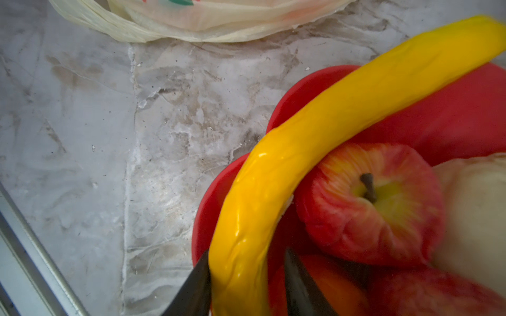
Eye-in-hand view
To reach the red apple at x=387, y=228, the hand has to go right.
